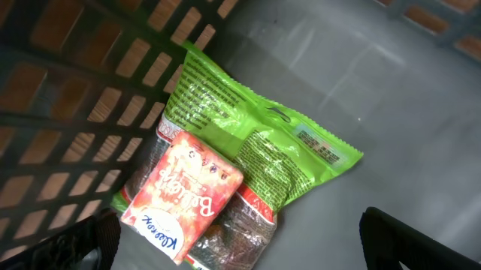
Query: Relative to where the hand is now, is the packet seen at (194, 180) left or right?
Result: left
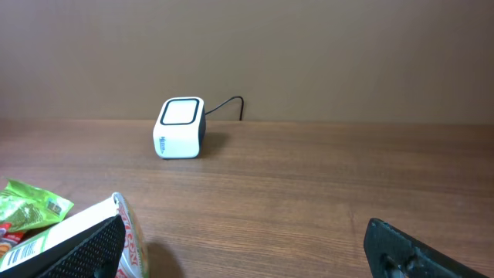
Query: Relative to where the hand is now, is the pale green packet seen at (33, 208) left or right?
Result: left
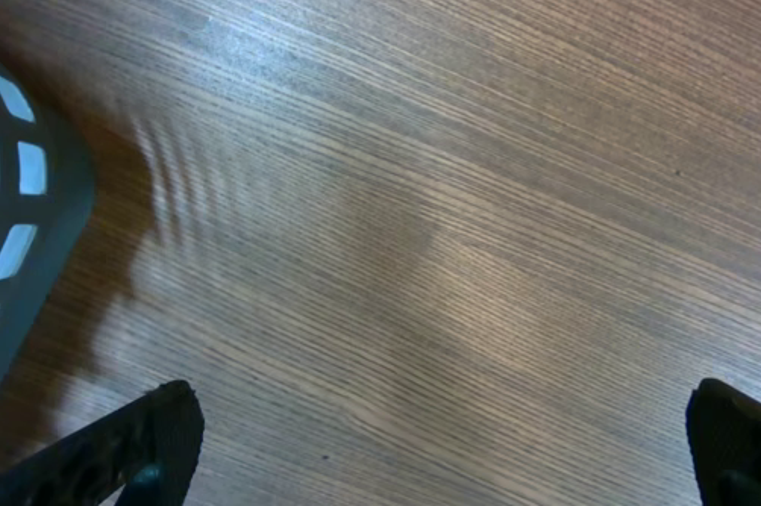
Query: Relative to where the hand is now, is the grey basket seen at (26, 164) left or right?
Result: left
